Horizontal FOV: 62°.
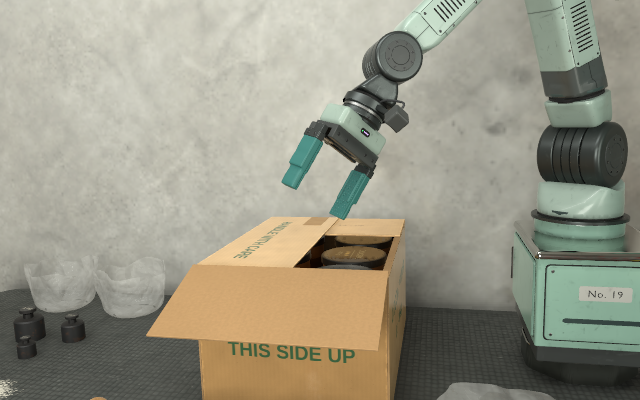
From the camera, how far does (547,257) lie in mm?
845

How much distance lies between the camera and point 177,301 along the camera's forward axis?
0.755 meters

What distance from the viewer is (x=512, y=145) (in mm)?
1193

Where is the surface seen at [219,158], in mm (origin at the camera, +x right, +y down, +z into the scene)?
(-253, -105, 1346)

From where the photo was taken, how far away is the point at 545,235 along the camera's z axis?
95.0 centimetres

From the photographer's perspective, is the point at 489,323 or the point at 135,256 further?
the point at 135,256

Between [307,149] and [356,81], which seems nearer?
[307,149]

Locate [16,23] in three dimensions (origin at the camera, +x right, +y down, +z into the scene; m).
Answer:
(-0.799, -0.465, 1.407)

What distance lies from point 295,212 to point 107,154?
530mm

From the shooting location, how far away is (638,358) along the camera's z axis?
84.8cm

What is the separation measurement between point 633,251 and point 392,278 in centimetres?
37.5

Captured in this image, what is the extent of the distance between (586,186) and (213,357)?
0.690 m

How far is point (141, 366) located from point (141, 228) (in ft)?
1.614

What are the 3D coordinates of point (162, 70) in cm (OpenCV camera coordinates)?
(-39.5, -32.5, 134.1)

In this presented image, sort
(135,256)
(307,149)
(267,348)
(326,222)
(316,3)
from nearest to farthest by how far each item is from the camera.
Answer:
1. (307,149)
2. (267,348)
3. (326,222)
4. (316,3)
5. (135,256)

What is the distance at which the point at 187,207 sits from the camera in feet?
4.546

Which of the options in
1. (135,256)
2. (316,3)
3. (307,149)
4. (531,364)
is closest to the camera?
(307,149)

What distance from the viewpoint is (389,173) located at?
1261mm

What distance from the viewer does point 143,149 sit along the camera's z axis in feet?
4.548

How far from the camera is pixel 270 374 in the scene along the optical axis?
0.836 metres

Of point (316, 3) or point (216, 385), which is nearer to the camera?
point (216, 385)

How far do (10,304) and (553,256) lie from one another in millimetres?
1308

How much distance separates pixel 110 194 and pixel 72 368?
0.537 meters
